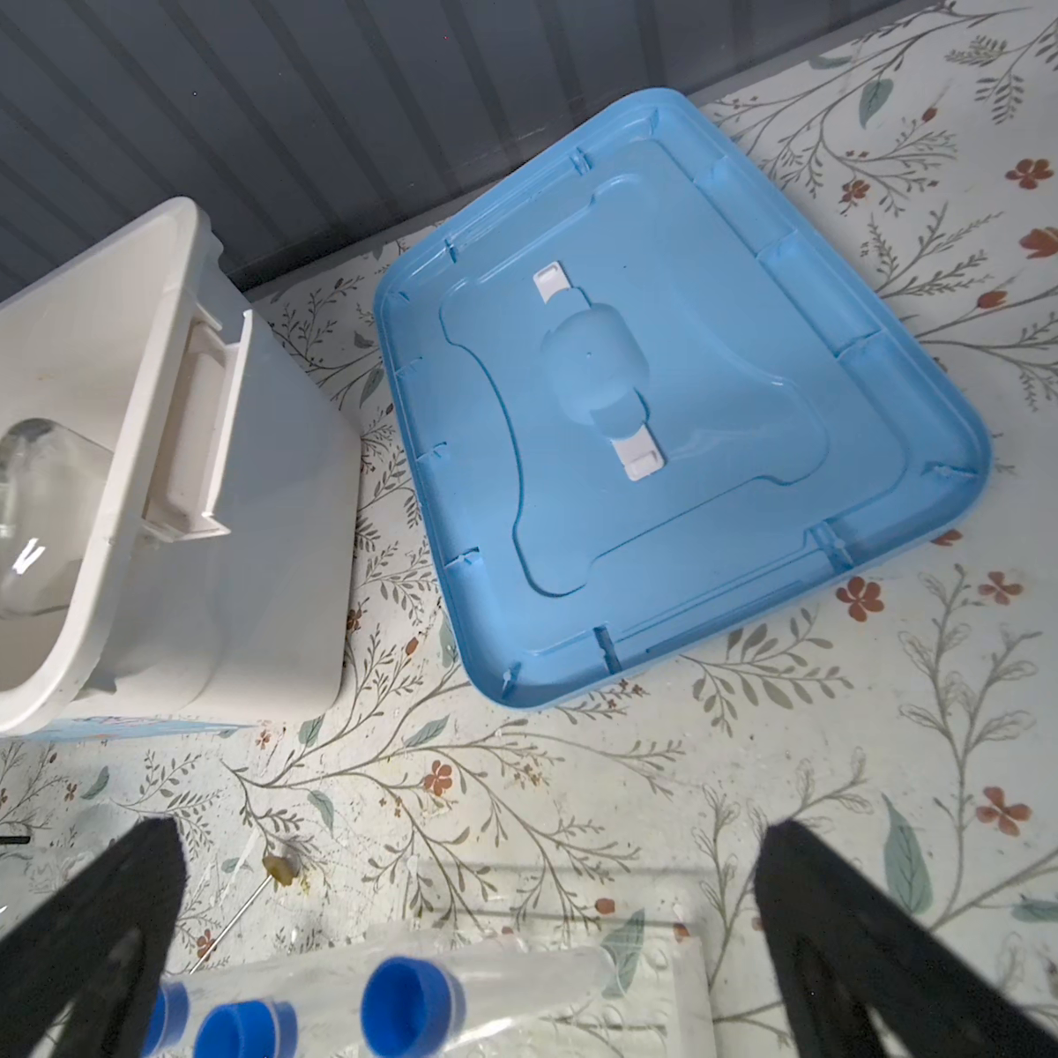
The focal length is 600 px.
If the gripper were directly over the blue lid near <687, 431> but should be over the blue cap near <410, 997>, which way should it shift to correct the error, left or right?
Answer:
left
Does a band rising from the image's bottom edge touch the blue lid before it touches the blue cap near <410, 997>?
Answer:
no
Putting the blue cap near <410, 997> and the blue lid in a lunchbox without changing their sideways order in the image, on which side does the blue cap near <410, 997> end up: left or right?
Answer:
left
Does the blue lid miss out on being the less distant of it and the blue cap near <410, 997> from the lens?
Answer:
yes
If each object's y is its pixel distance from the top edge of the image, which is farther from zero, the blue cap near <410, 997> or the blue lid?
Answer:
the blue cap
